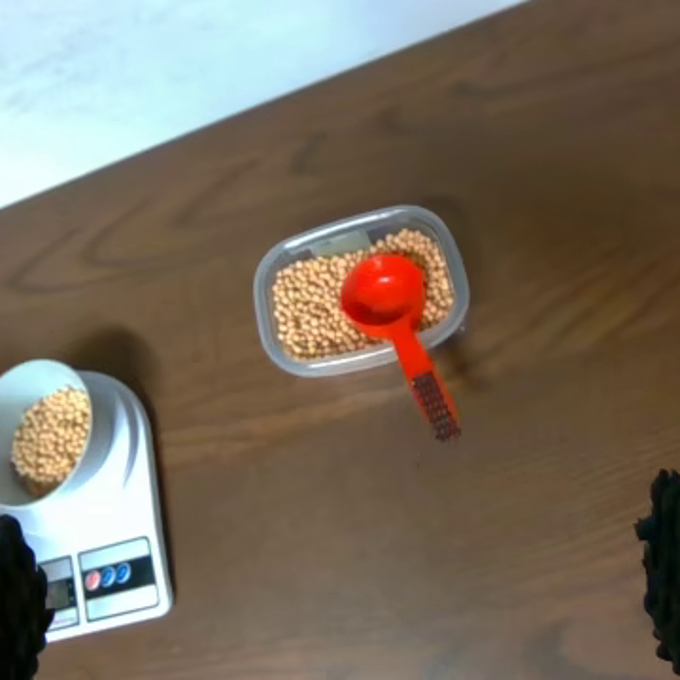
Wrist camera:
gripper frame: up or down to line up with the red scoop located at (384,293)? Down.
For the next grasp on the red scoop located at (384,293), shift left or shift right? Right.
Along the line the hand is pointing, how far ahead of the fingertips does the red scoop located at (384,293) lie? 37.7 centimeters.
